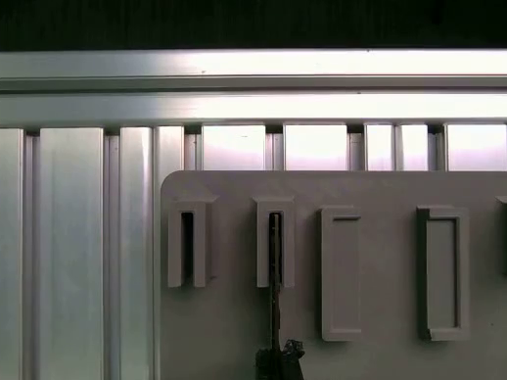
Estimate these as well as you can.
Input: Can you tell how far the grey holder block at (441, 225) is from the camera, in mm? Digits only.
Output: 173
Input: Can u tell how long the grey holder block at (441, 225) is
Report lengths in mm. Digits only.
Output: 58
